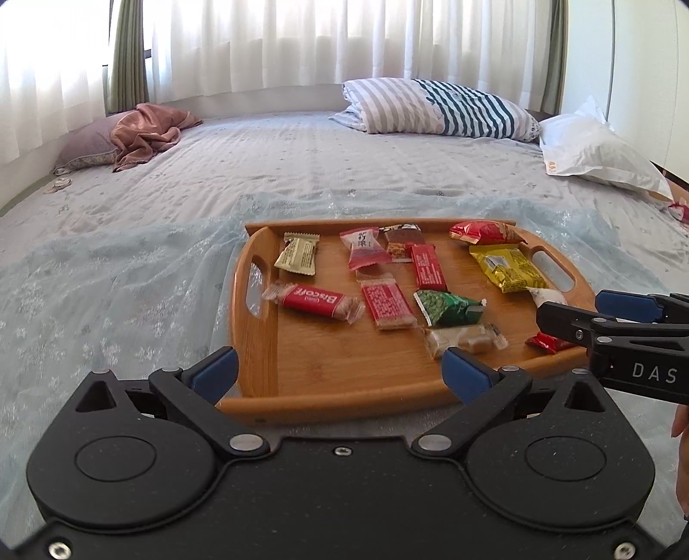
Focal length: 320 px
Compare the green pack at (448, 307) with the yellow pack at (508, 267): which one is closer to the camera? The green pack
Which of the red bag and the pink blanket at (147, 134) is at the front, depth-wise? The red bag
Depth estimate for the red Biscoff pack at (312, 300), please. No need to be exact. 28 cm
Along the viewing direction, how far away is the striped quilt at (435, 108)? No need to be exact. 109 cm
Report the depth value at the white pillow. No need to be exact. 73 cm
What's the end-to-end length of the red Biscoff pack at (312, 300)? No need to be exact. 9 cm
